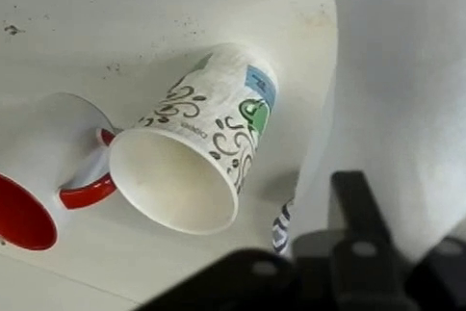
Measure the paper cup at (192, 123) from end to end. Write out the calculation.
Physical size ≈ 12.7 cm
Edges: (159, 221), (220, 46)
Size in the image = √((220 - 159)² + (221 - 46)²) = 185 px
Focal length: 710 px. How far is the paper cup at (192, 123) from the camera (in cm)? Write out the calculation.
Depth = focal length · physical size / size in the image = 710 · 12.7 / 185 = 48.7 cm
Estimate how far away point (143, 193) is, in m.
0.469
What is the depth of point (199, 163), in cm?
45.2
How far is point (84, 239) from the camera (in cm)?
75.7
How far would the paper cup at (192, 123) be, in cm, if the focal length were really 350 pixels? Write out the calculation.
Depth = focal length · physical size / size in the image = 350 · 12.7 / 185 = 24.0 cm
